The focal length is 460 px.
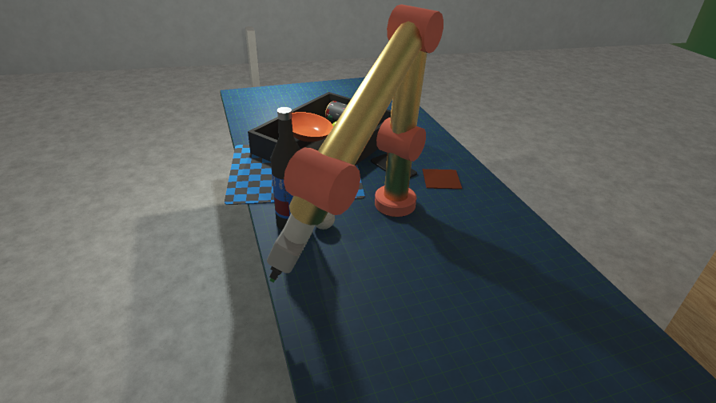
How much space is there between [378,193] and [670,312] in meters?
1.359

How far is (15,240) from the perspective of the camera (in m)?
1.975

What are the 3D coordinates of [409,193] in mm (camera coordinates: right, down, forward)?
(136, -22, 1202)

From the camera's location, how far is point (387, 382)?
785 mm

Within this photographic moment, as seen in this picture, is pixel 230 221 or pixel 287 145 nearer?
pixel 287 145

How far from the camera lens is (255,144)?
1376 mm

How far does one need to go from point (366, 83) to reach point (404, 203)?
16.49 inches

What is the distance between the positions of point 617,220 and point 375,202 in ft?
5.280

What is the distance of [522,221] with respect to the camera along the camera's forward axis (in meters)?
1.173

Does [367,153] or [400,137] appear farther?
[367,153]

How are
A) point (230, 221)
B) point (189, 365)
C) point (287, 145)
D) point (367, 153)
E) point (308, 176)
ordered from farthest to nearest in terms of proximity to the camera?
point (230, 221) → point (189, 365) → point (367, 153) → point (287, 145) → point (308, 176)

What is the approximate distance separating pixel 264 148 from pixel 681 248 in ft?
6.324

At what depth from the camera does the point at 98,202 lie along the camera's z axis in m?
2.217

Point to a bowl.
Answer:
(310, 126)

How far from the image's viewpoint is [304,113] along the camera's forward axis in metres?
1.469

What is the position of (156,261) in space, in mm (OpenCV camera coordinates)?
(-838, 250, 1894)

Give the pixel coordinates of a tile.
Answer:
(441,179)

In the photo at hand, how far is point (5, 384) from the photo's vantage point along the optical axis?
1.425 metres

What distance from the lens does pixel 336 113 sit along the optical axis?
153.7 centimetres
